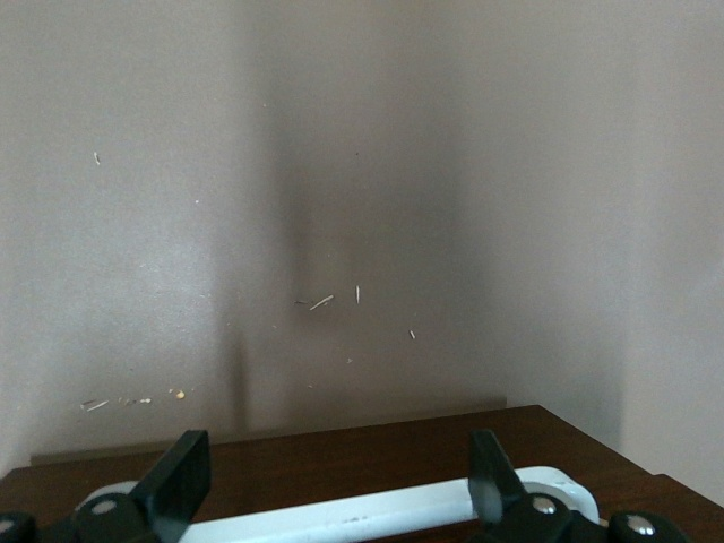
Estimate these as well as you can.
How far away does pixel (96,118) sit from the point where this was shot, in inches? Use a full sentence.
The depth of pixel (96,118) is 9.4 in.

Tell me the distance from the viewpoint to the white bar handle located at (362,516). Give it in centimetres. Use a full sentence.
The estimated depth of the white bar handle located at (362,516) from the camera is 15.1 cm.

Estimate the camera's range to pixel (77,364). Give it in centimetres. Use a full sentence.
The z-distance from the camera to pixel (77,364) is 24.7 cm.

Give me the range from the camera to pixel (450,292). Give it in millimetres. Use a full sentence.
The range from the camera to pixel (450,292) is 301 mm.

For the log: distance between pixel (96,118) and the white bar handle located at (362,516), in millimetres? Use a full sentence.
As the crow flies, pixel (96,118) to the white bar handle located at (362,516) is 240 mm.

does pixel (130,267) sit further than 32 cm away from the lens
no

